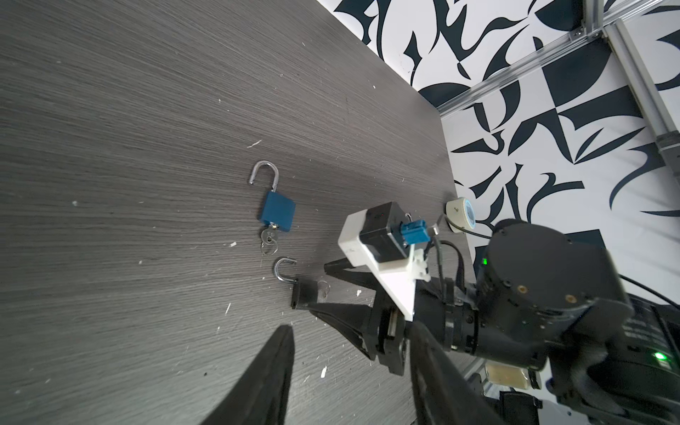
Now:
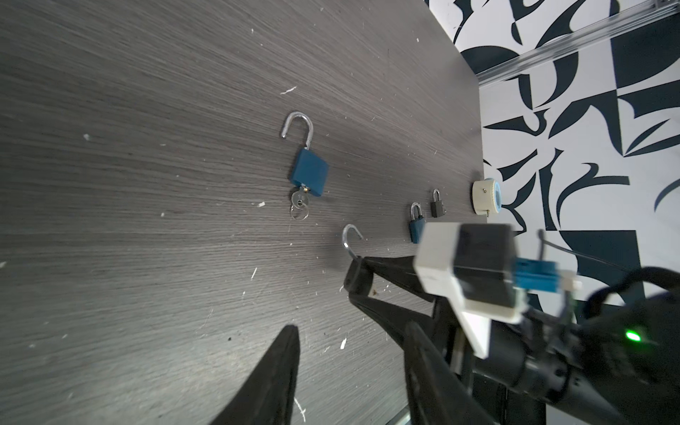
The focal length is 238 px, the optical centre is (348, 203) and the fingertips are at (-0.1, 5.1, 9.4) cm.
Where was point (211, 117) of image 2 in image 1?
[184, 174]
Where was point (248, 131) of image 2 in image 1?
[218, 182]
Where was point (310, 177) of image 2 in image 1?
[278, 215]
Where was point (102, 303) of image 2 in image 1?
[83, 347]
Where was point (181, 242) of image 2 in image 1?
[157, 285]
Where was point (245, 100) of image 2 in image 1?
[215, 157]
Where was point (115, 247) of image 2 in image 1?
[97, 295]
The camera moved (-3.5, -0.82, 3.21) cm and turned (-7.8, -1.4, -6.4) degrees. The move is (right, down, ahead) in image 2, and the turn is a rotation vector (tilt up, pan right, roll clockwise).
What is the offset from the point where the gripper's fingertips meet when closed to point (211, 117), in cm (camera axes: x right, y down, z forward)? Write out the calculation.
Match in image 1: (184, 174)
Lens distortion: small
Corrected for the turn = (184, 174) rotated by (7.8, 1.4, 6.4) degrees = (194, 123)
Parallax in x = 194 - 211 = -17 px
Pixels from centre = 194 - 348 = -154 px
Depth = (focal length * move right - pixels from centre * move ahead) / parallax = (238 * (-3.5) - (-154) * 3.21) / (-17) = (-833 - (-494.34)) / (-17) = -338.66 / (-17) = 19.9 cm
Right of the camera ~ -11.5 cm
Down from the camera ~ -6.7 cm
Offset = (right, down, depth) - fingertips = (-11.5, -6.7, 19.9) - (-0.1, 5.1, 9.4) = (-11.4, -11.8, 10.5) cm
Would closing now pinch that exact spot? no
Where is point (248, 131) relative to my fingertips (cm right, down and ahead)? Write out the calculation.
Match in image 1: (218, 182)
Lens distortion: small
Corrected for the turn = (218, 182) rotated by (7.8, 1.4, 6.4) degrees = (227, 135)
Parallax in x = 227 - 248 = -21 px
Pixels from centre = 227 - 348 = -121 px
Depth = (focal length * move right - pixels from centre * move ahead) / parallax = (238 * (-3.5) - (-121) * 3.21) / (-21) = (-833 - (-388.41)) / (-21) = -444.59 / (-21) = 21.2 cm
Right of the camera ~ -8.9 cm
Down from the camera ~ -6.0 cm
Offset = (right, down, depth) - fingertips = (-8.9, -6.0, 21.2) - (-0.1, 5.1, 9.4) = (-8.8, -11.1, 11.8) cm
Would closing now pinch that exact spot? no
